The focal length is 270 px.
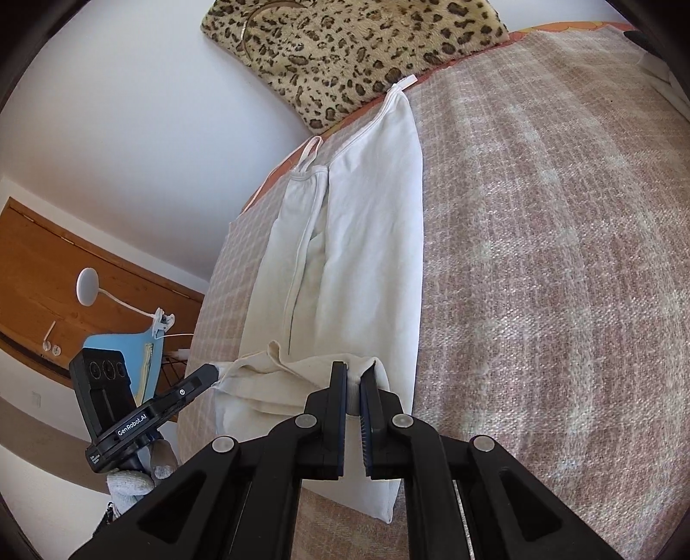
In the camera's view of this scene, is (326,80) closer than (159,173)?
Yes

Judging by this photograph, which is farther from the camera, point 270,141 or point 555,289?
point 270,141

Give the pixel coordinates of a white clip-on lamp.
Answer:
(88,292)

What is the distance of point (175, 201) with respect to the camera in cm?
80.0

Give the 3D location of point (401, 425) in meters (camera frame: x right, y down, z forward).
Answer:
(0.017, 0.040, 0.076)

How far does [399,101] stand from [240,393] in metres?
0.30

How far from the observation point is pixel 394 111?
202 millimetres

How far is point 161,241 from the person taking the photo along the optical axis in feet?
3.77

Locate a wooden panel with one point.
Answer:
[48, 275]

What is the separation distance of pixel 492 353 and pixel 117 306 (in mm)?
1667

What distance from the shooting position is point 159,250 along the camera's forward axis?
4.221ft

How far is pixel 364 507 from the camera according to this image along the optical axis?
105 mm

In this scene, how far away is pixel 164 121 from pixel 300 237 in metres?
0.63

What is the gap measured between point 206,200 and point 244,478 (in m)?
0.95

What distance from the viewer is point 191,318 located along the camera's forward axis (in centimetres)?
150.8

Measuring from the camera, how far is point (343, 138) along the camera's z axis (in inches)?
11.99

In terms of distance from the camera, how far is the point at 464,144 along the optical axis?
150mm

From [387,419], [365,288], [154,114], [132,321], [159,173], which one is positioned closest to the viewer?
[387,419]

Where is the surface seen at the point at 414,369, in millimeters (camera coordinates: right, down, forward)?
(32, 33, 120)
